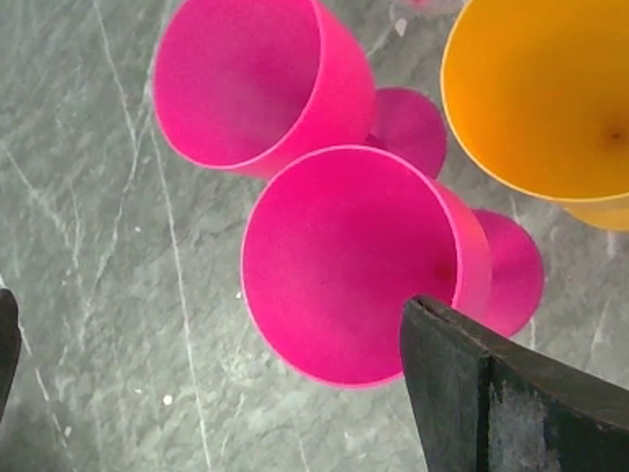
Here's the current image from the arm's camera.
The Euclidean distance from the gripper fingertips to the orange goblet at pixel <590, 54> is 18.0 cm.
